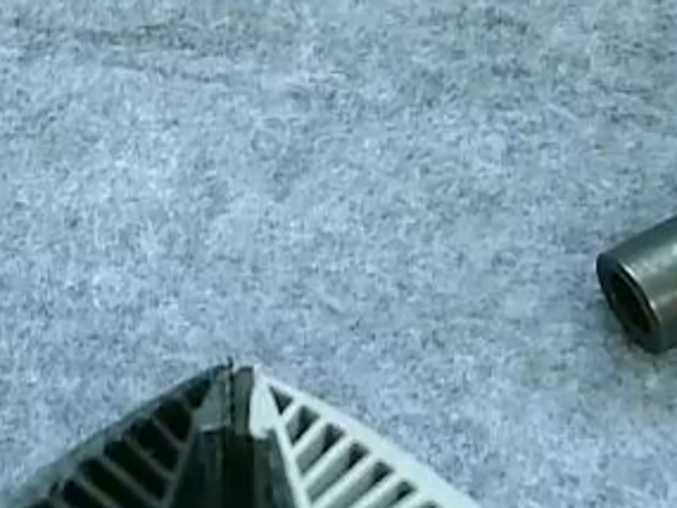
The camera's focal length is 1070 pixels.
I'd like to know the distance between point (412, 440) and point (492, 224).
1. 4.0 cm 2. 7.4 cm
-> 1.
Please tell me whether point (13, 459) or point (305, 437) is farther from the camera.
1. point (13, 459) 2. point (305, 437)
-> 1.
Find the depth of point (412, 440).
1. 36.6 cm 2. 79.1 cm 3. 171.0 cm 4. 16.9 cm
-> 4.
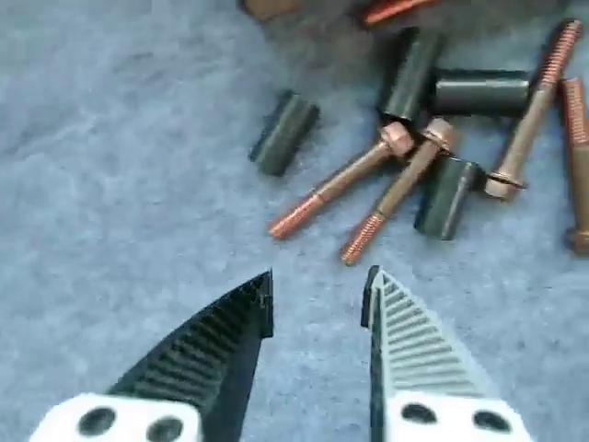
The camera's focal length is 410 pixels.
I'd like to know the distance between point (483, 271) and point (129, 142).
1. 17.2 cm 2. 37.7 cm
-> 1.
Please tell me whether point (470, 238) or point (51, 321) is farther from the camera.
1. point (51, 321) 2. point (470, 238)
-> 1.
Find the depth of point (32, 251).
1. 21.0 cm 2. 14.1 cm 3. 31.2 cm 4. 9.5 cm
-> 1.
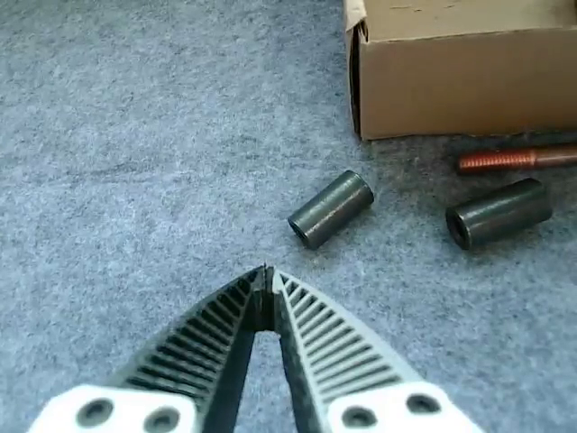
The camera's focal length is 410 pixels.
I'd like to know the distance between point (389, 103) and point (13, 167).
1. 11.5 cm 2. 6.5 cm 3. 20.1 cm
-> 3.
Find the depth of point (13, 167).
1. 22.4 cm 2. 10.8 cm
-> 1.
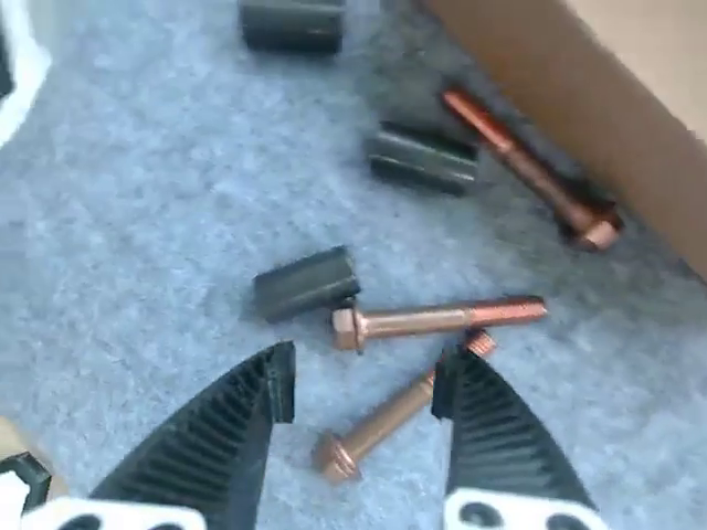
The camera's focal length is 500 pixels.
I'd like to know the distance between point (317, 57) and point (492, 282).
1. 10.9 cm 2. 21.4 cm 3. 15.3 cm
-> 1.
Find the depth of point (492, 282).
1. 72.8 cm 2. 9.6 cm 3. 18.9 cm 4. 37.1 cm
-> 3.
